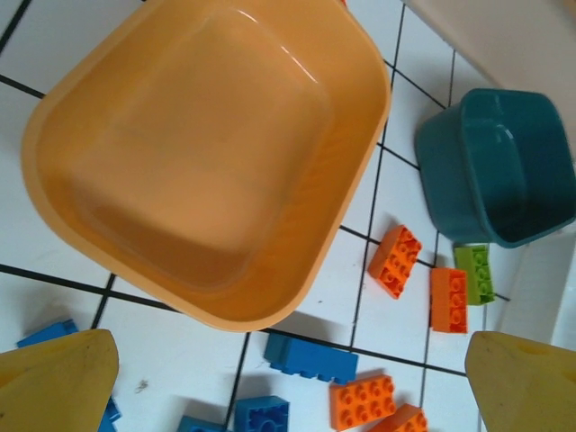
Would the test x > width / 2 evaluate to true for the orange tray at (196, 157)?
no
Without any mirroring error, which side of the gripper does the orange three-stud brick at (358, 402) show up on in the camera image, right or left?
right
